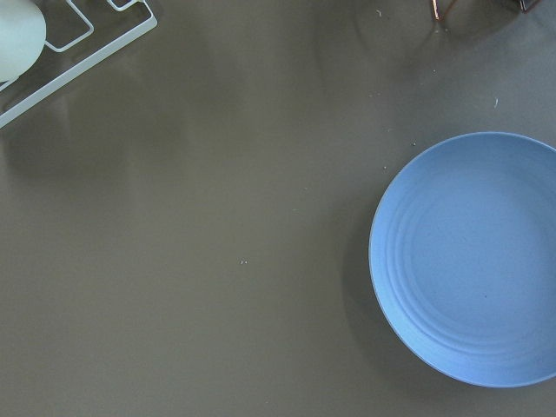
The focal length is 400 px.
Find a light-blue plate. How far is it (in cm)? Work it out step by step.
Pixel: (462, 248)
Opposite edges: (462, 135), (462, 380)
Apparent size = 380 - 135 = 245 px
Real size ≈ 21.9 cm
Depth = focal length · real size / apparent size = 400 · 21.9 / 245 = 35.8 cm
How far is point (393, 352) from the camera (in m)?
0.380
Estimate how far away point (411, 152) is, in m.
0.398
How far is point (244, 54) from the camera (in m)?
0.408
